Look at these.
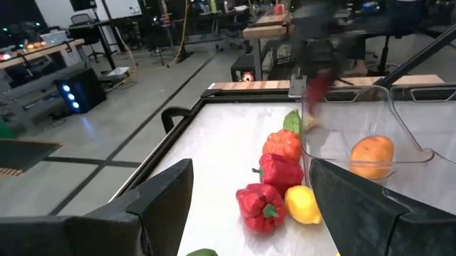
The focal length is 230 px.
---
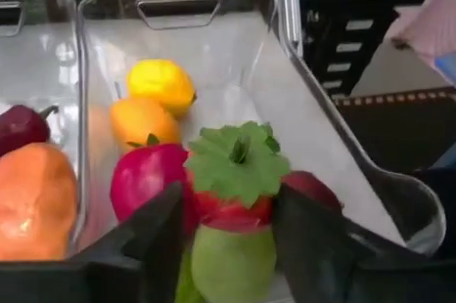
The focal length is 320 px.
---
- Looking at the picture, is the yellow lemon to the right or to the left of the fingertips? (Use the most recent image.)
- Left
